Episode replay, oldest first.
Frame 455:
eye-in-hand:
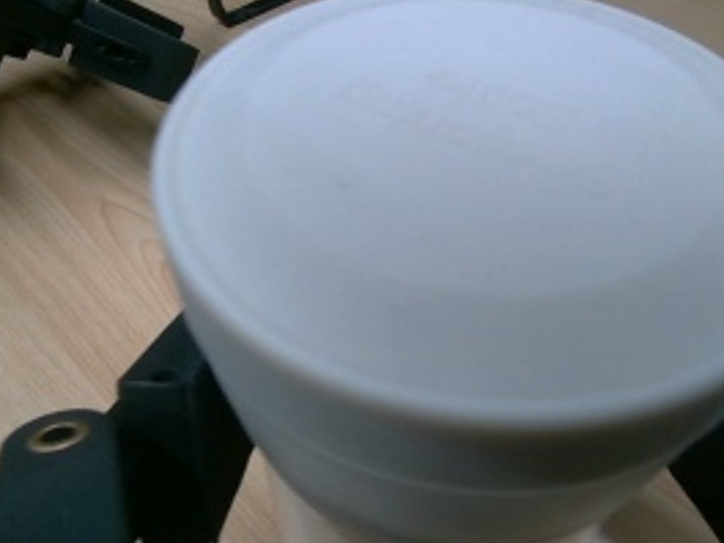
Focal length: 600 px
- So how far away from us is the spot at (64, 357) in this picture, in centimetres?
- approx. 19.3 cm
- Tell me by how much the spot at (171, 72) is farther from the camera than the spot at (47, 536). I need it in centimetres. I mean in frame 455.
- approx. 16.1 cm
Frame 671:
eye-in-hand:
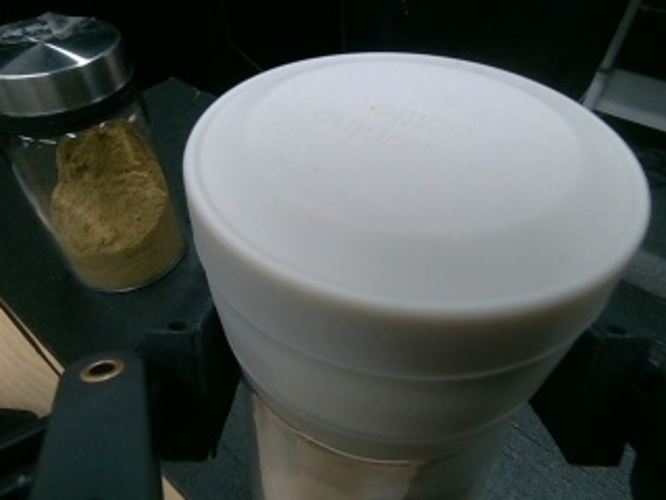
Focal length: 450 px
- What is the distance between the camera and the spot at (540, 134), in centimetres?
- approx. 6.6 cm
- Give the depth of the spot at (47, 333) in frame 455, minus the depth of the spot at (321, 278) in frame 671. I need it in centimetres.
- 15.1 cm
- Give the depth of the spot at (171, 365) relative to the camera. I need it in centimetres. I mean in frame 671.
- approx. 7.1 cm
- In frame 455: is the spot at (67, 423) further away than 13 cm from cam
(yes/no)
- no
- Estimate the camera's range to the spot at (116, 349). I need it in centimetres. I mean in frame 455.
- approx. 19.4 cm
